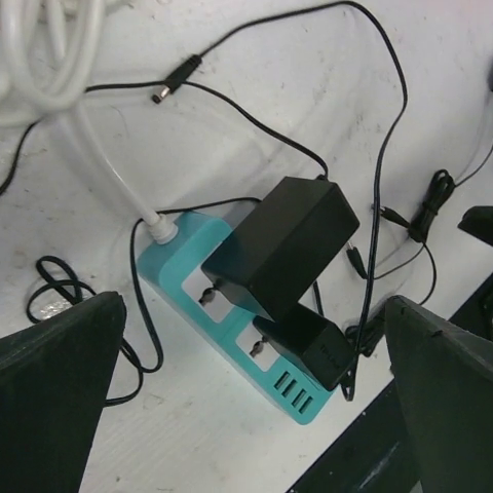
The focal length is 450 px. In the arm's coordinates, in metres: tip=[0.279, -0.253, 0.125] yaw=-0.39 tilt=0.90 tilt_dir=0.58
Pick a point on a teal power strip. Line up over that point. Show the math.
Teal power strip: at (169, 262)
Going straight down, the gripper lands at: (149, 256)
Offset right in the image ~ 0.006 m
Offset up in the image ~ -0.002 m
Image right, in the arm's axes = (cos(yaw), sin(yaw)) = (cos(-0.39), sin(-0.39)) = (0.925, -0.380)
Image up, in the arm's axes = (-sin(yaw), cos(yaw)) = (0.380, 0.925)
Move = offset right * image right + offset up * image up = 0.006 * (0.925, -0.380) + (-0.002) * (0.380, 0.925) = (0.005, -0.004) m
Target = tip + move = (0.279, -0.253) + (0.005, -0.004) = (0.284, -0.257) m
Distance to move = sqrt(0.005**2 + (-0.004)**2) = 0.006 m
Lined up before moving (within 0.02 m)? 0.006 < 0.02, so yes
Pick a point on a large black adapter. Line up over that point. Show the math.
Large black adapter: at (263, 267)
Going straight down, the gripper lands at: (149, 256)
Offset right in the image ~ 0.033 m
Offset up in the image ~ 0.001 m
Image right, in the arm's axes = (cos(yaw), sin(yaw)) = (cos(-0.39), sin(-0.39)) = (0.925, -0.380)
Image up, in the arm's axes = (-sin(yaw), cos(yaw)) = (0.380, 0.925)
Move = offset right * image right + offset up * image up = 0.033 * (0.925, -0.380) + 0.001 * (0.380, 0.925) = (0.031, -0.012) m
Target = tip + move = (0.279, -0.253) + (0.031, -0.012) = (0.310, -0.265) m
Distance to move = sqrt(0.031**2 + (-0.012)**2) = 0.033 m
Lined up before moving (within 0.02 m)? 0.033 >= 0.02, so no
